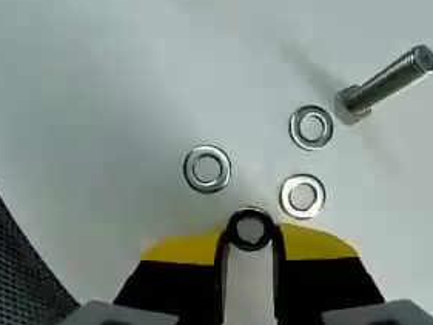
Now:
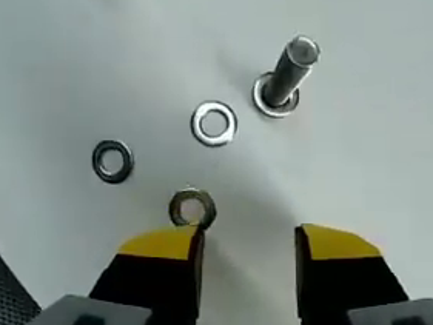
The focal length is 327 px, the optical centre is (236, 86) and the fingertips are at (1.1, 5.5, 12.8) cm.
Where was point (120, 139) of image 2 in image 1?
[215, 147]
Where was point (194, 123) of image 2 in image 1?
[293, 127]
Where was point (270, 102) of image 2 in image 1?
[354, 108]
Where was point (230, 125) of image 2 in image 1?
[325, 130]
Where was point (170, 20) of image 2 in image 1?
[257, 24]
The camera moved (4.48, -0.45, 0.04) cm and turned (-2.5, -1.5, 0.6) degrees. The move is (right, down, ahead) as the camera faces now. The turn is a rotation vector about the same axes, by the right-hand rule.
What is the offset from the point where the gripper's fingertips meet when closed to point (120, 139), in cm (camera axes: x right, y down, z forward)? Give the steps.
Same point in image 1: (215, 147)
Lens distortion: small
With the camera's turn undone = (215, 147) rotated by (2.5, 1.5, -0.6) degrees = (224, 132)
Disparity in x = 224 - 120 = 104 px
Pixels from centre = 224 - 236 = -12 px
Depth = (focal length * move right - pixels from centre * move ahead) / disparity = (327 * 4.48 - (-12) * 0.04) / 104 = (1464.96 - (-0.48)) / 104 = 1465.44 / 104 = 14.1 cm
Right of the camera: about -5.2 cm
Down from the camera: about 2.4 cm
From the fingertips = (right, down, depth) - fingertips = (-5.2, 2.4, 14.1) - (1.1, 5.5, 12.8) = (-6.3, -3.1, 1.3) cm
If I closed now, would that point be between the fingertips? no
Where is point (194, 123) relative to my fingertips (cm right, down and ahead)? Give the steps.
Same point in image 1: (293, 127)
Lens distortion: small
With the camera's turn undone = (293, 127) rotated by (2.5, 1.5, -0.6) degrees = (302, 112)
Disparity in x = 302 - 194 = 108 px
Pixels from centre = 302 - 236 = 66 px
Depth = (focal length * move right - pixels from centre * move ahead) / disparity = (327 * 4.48 - 66 * 0.04) / 108 = (1464.96 - 2.64) / 108 = 1462.32 / 108 = 13.5 cm
Right of the camera = (x - centre x) * depth / focal length = (194 - 236) * 13.5 / 327 = -1.7 cm
Down from the camera = (y - centre y) * depth / focal length = (123 - 86) * 13.5 / 327 = 1.5 cm
From the fingertips = (right, down, depth) - fingertips = (-1.7, 1.5, 13.5) - (1.1, 5.5, 12.8) = (-2.8, -4.0, 0.7) cm
If I closed now, would that point be between the fingertips? no
